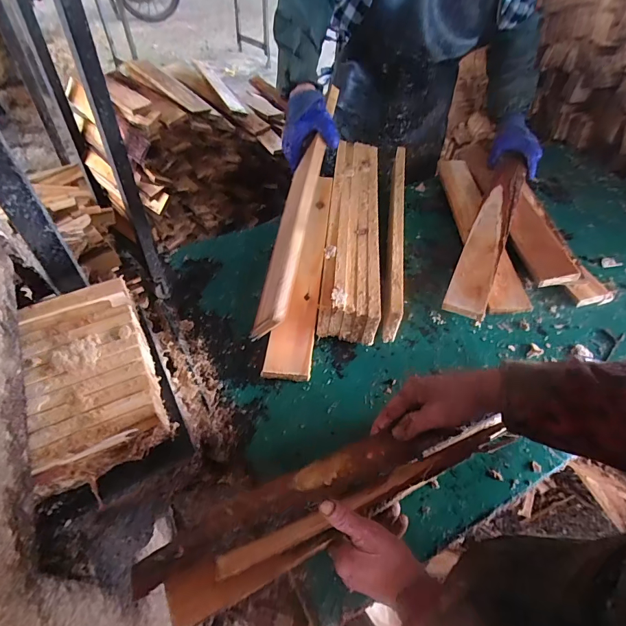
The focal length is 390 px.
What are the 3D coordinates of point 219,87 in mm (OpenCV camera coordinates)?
(-390, -938, 1606)

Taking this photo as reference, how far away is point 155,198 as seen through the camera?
4.542ft

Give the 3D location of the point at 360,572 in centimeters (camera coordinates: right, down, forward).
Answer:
(4.7, 25.9, 38.5)

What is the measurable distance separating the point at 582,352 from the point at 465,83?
48.84 inches

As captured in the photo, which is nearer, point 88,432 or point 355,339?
point 88,432

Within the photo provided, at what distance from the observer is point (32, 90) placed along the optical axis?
5.984 ft

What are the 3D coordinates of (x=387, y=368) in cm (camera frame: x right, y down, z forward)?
(12.2, 9.1, 63.3)

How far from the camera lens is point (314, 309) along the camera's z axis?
2.252ft

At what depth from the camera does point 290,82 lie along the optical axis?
775 millimetres

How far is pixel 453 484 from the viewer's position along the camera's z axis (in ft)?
1.719

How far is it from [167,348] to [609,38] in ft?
4.705

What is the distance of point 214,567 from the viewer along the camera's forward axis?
0.410 m

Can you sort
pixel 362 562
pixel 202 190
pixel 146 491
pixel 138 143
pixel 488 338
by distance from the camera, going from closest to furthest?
pixel 362 562
pixel 146 491
pixel 488 338
pixel 138 143
pixel 202 190

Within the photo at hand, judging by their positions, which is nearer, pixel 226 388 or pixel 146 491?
pixel 146 491

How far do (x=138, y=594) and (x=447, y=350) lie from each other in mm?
535

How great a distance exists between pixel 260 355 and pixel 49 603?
0.371m

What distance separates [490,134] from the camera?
5.031 ft

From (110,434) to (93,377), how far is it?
0.080 meters

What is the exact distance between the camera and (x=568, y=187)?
1.028m

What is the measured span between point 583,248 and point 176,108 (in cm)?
129.0

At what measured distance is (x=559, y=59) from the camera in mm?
1172

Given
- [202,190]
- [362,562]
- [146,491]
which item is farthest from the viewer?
[202,190]

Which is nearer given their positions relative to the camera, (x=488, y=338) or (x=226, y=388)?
(x=226, y=388)
